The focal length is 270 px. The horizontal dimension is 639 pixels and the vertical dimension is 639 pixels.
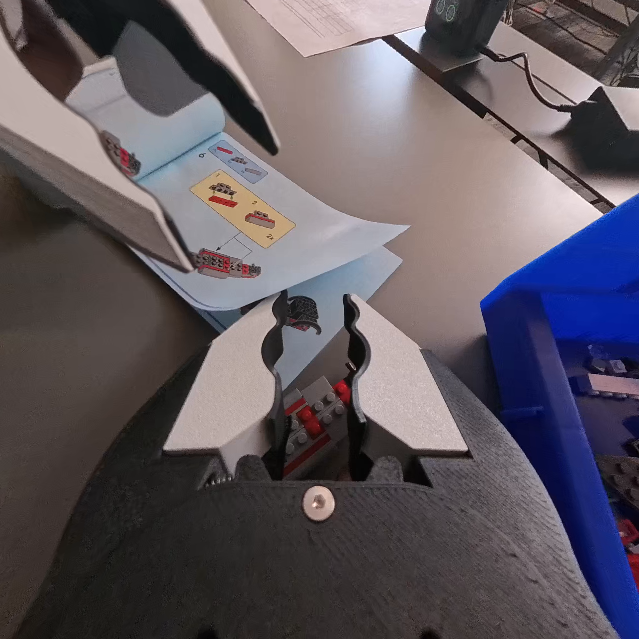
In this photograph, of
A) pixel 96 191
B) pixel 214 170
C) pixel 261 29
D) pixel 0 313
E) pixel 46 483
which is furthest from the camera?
pixel 261 29

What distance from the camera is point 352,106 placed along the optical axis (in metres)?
0.265

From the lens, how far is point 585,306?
146 millimetres

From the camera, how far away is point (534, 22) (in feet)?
7.152

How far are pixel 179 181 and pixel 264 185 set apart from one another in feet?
0.217

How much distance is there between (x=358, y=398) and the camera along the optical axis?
0.076 metres

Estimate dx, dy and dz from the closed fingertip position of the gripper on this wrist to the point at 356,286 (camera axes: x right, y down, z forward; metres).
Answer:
(0.027, -0.008, 0.033)

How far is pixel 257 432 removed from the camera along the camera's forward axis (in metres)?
0.068

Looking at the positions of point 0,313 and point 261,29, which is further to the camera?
point 261,29

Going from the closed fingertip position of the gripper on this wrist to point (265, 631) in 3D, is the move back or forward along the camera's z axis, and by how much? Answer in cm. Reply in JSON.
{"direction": "back", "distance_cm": 11.6}

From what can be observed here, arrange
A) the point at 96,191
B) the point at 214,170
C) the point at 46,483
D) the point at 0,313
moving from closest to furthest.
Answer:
the point at 96,191 → the point at 46,483 → the point at 0,313 → the point at 214,170

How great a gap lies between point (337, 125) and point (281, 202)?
0.363ft

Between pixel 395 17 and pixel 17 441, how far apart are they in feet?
1.815

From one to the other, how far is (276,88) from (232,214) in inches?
6.59

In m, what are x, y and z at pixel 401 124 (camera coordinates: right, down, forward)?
(0.080, -0.189, 0.259)

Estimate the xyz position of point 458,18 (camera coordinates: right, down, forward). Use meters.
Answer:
(0.152, -0.329, 0.293)

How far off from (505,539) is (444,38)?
468mm

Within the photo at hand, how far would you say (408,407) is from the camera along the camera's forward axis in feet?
0.244

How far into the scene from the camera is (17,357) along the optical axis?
0.508ft

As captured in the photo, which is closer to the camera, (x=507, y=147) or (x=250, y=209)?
(x=250, y=209)

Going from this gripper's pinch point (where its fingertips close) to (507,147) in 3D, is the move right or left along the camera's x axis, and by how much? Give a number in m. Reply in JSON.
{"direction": "right", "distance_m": 0.180}

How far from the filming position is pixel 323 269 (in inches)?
7.21

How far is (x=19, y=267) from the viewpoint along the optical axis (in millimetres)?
177

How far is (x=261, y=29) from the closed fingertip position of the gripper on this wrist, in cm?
36.6

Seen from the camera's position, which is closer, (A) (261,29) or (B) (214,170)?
(B) (214,170)

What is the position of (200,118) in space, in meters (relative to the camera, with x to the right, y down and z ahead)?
(-0.093, -0.156, 0.209)

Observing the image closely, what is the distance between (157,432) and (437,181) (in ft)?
0.863
